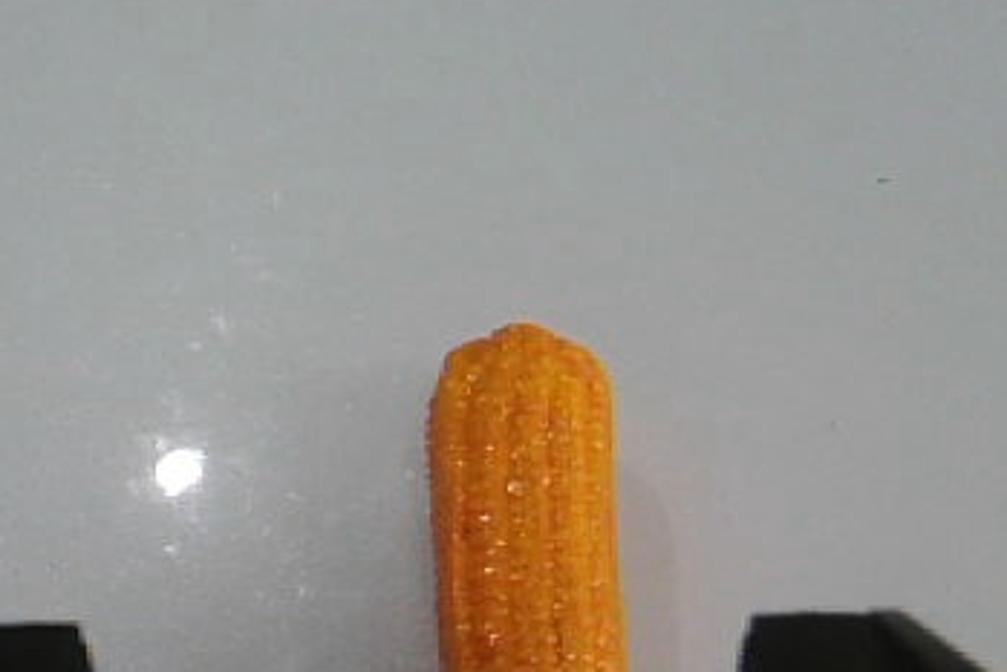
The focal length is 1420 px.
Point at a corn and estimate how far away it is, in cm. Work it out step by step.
Location: (523, 497)
Edges: (439, 627), (621, 616)
Apparent size = sqrt((621 - 439)^2 + (627 - 616)^2) = 182 px
True size ≈ 4.0 cm
Depth = focal length * true size / apparent size = 1420 * 4.0 / 182 = 31.2 cm
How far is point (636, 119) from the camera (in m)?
0.444
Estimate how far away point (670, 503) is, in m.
0.369
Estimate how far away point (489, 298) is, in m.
0.413
